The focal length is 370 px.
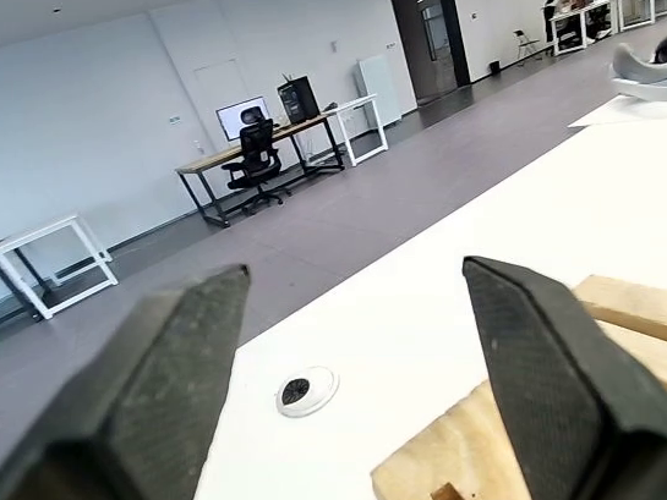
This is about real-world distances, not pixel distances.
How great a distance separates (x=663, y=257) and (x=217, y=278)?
1.362 feet

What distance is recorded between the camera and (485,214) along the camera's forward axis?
546mm

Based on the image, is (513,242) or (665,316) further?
(513,242)

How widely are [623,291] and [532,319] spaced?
250mm

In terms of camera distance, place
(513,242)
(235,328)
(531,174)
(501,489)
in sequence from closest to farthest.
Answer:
(235,328) → (501,489) → (513,242) → (531,174)

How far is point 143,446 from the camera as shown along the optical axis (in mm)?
54

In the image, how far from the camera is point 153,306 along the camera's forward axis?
6.6cm

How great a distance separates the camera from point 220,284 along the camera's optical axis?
84 millimetres

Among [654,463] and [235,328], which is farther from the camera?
[235,328]

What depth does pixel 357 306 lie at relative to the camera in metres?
0.442

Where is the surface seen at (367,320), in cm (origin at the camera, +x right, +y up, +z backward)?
(3.8, -7.9, -41.2)

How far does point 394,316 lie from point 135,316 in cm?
35.9

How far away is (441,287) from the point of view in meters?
0.424

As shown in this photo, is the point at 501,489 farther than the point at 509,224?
No

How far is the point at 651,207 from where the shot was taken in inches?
16.50

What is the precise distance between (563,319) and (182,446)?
0.226 feet

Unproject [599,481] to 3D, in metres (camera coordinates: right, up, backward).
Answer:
(0.039, -0.034, -0.054)

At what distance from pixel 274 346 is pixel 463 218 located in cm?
33.3

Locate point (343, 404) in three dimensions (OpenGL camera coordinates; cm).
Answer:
(0.8, -13.2, -31.6)

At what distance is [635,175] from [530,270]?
0.565 m

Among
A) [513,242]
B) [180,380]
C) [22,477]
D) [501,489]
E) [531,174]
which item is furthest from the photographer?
[531,174]

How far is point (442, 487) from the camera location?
193mm

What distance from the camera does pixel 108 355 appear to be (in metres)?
0.058
